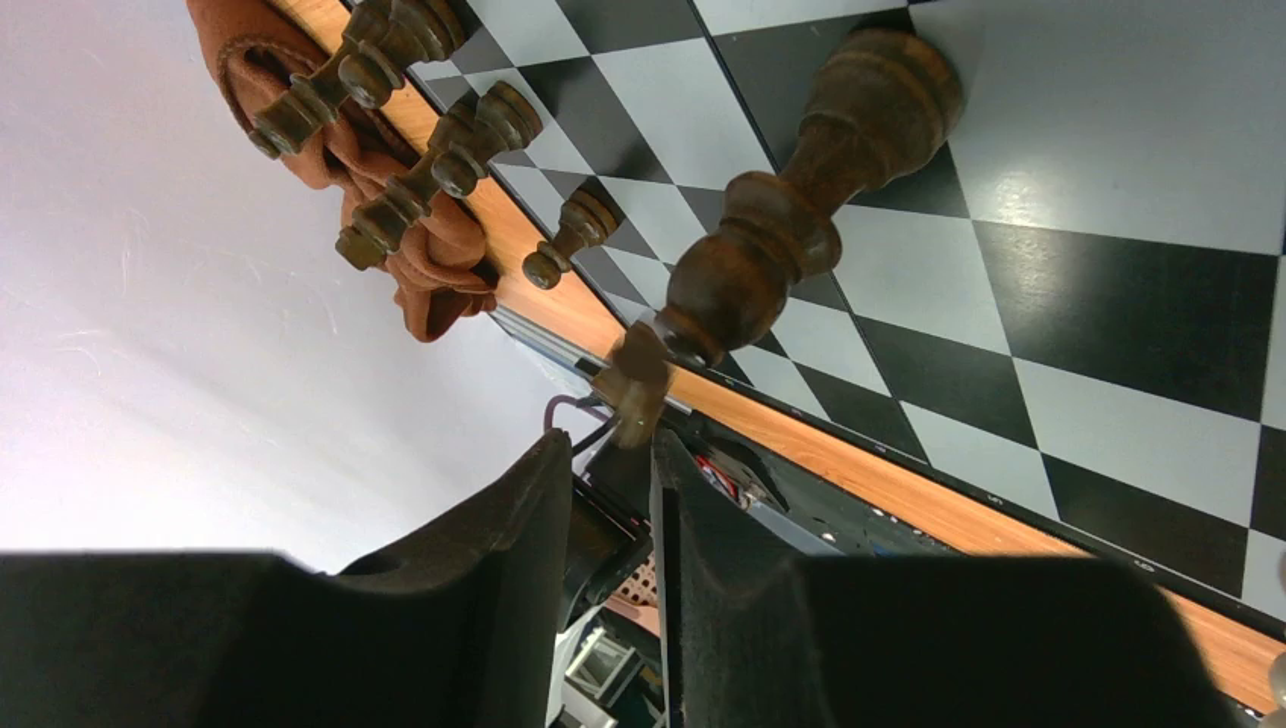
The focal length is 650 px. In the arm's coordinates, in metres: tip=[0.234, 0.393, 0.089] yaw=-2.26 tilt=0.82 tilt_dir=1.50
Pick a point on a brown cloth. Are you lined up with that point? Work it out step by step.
Brown cloth: pixel (257, 49)
Going straight down, the gripper lands at: (747, 293)
Offset right in the picture ≈ -0.248 m
Offset up in the picture ≈ -0.093 m, after correcting for the viewing angle (in raw pixels, the point is above the landing spot)
Picture right, in the arm's axes = (cos(yaw), sin(yaw)) = (cos(-2.26), sin(-2.26)) = (-0.636, -0.772)
Picture up, in the arm's axes = (-sin(yaw), cos(yaw)) = (0.772, -0.636)
Move = offset right · picture right + offset up · picture up = -0.248 · (-0.636, -0.772) + (-0.093) · (0.772, -0.636) = (0.086, 0.251) m
New position = tip + move = (0.234, 0.393) + (0.086, 0.251) = (0.320, 0.644) m
Distance to move = √(0.086² + 0.251²) = 0.265 m
Lined up (within 0.02 m)? 0.265 ≥ 0.02, so no
